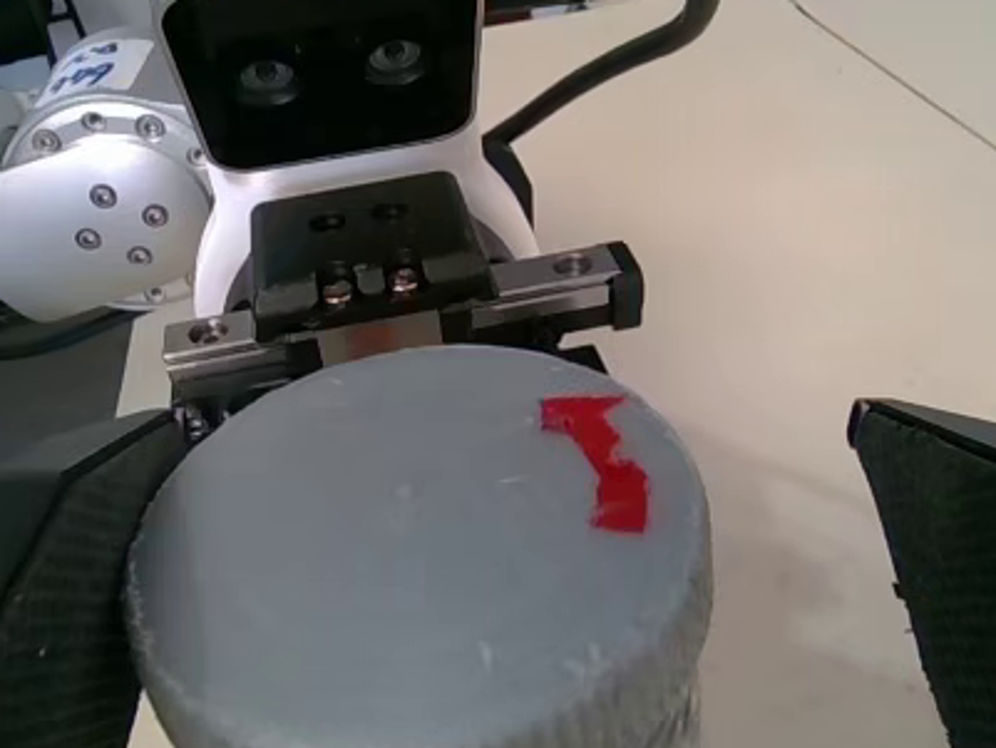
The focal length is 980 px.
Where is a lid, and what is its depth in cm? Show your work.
Pixel: (418, 600)
Edges: (130, 591), (709, 591)
Span in the image = 709 - 130 = 579 px
Physical span ≈ 4.4 cm
Depth = focal length * physical span / span in the image = 980 * 4.4 / 579 = 7.4 cm
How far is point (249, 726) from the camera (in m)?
0.07
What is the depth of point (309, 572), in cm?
7.8
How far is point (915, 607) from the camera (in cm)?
8.9
